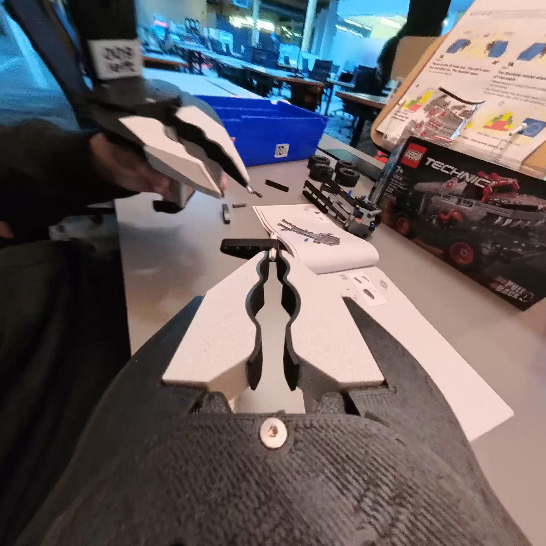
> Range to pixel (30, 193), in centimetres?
Approx. 26.1 centimetres.
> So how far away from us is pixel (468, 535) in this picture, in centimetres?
Approx. 3.8 centimetres.
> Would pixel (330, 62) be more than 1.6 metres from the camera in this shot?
Yep.
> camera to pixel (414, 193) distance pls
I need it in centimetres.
Approx. 37.4 centimetres.
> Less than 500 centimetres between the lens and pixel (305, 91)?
Yep.
